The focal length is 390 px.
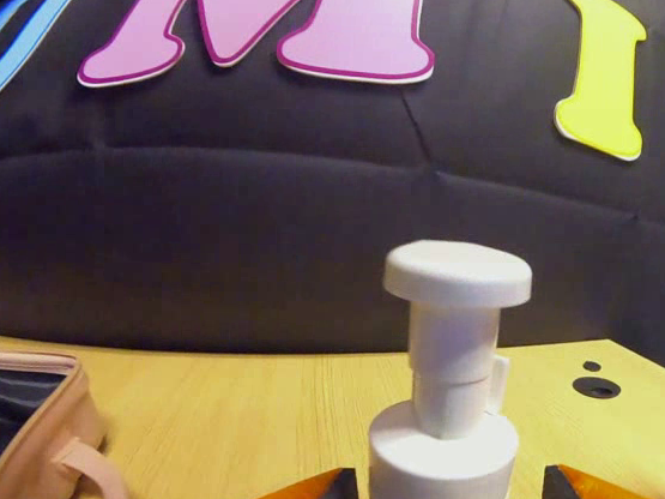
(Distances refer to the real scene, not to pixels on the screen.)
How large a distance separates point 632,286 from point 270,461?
0.484 m

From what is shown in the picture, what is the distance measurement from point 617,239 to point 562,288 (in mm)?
106

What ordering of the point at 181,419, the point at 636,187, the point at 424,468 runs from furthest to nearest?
the point at 636,187
the point at 181,419
the point at 424,468

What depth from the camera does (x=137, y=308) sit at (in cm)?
37.1

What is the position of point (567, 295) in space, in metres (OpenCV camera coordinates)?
(0.275, 0.058, 0.388)

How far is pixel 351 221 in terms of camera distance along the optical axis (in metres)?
0.356

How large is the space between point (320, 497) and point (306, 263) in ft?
0.874

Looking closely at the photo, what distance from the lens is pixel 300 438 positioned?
26.7cm

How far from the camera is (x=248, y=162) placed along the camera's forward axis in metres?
0.339

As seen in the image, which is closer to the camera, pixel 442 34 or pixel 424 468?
pixel 424 468

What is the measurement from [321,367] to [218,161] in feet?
0.817

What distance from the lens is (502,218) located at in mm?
362

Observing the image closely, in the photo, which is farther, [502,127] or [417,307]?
[502,127]

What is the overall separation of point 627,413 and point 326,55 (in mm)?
476

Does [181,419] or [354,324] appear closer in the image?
[181,419]

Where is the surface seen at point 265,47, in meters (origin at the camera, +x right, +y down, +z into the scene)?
(-0.079, -0.217, 0.319)

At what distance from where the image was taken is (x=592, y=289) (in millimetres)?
387

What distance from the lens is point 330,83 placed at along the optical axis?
0.331 metres

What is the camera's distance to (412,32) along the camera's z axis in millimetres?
325

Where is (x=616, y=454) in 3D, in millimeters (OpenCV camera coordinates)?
(205, 176, 191)

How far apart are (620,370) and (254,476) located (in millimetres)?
411

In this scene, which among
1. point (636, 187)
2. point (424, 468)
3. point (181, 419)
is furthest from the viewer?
point (636, 187)

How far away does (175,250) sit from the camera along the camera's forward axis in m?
0.354
